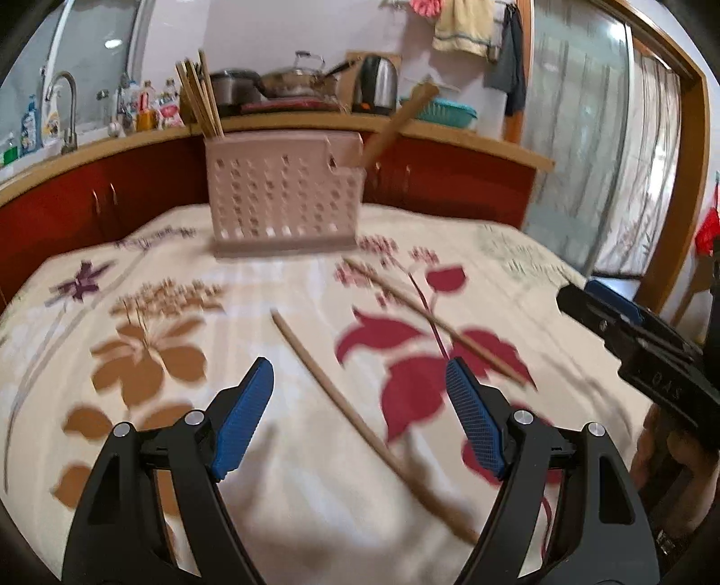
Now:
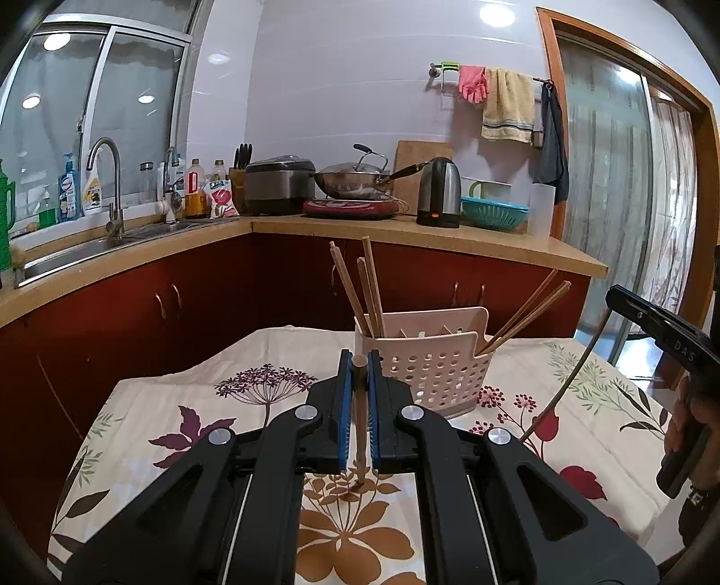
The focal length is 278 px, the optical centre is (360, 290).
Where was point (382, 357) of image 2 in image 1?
[224, 163]
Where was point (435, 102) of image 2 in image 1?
[387, 18]
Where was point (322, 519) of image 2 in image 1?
[138, 330]
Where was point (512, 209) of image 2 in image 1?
[456, 109]
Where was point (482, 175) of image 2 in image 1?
hidden
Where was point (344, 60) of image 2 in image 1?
out of view
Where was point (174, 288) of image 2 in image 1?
[111, 188]
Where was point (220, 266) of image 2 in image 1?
[156, 166]
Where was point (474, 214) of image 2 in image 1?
hidden
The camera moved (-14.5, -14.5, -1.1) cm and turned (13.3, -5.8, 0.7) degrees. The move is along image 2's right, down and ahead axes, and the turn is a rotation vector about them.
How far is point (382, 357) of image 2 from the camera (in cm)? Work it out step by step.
In image 1: (224, 163)
Lens distortion: too large to triangulate
Estimated depth: about 29.3 cm
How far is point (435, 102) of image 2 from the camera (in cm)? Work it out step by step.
In image 1: (387, 18)
Lens distortion: too large to triangulate
Estimated depth: about 103.7 cm
